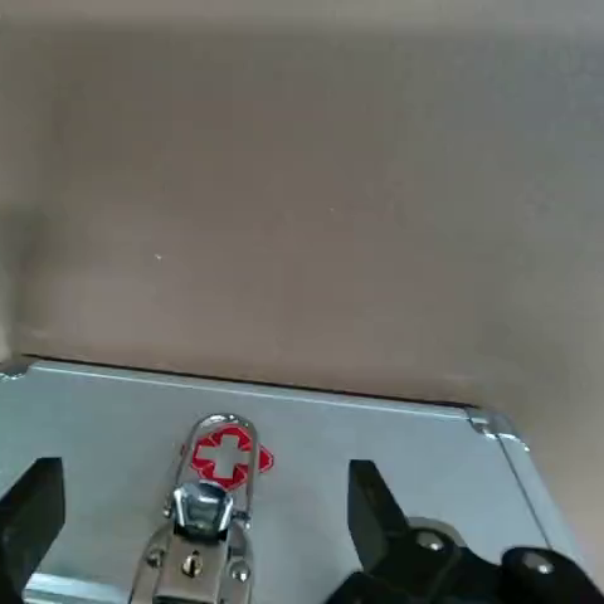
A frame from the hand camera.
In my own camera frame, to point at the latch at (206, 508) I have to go down.
